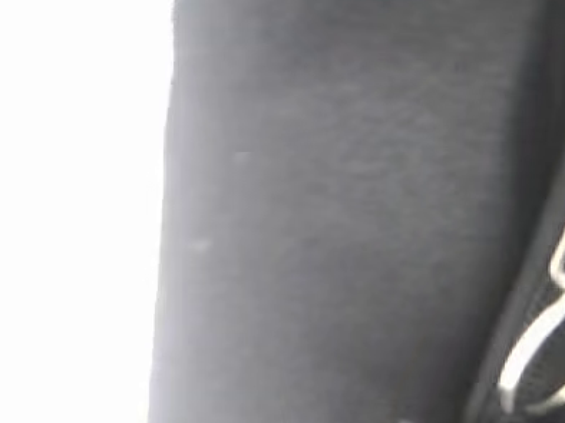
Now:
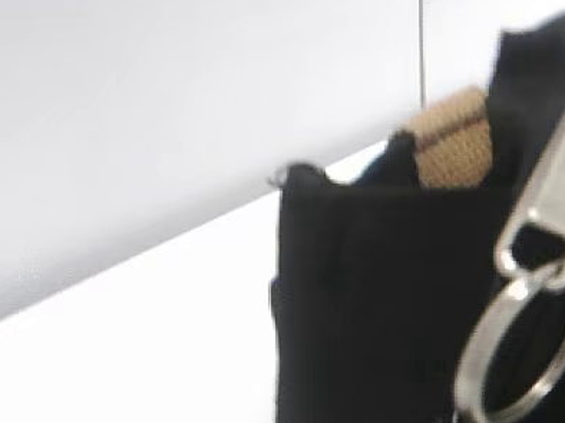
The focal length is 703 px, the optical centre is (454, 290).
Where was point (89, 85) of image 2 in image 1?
out of view
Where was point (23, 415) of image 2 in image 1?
out of view
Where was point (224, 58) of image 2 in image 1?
out of view
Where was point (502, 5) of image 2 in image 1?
out of view
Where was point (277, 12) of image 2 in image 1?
out of view
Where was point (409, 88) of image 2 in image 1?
out of view
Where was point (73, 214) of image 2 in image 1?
out of view
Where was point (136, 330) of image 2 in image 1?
out of view
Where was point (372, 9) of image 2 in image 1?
out of view
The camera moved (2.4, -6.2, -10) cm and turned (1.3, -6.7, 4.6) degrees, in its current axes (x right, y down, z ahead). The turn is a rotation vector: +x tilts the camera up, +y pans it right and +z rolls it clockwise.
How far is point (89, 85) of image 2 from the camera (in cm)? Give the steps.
In image 1: out of view, so can't triangulate
Estimated depth ≈ 38.0 cm
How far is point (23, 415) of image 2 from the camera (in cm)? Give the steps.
In image 1: out of view, so can't triangulate
Estimated depth ≈ 32.7 cm
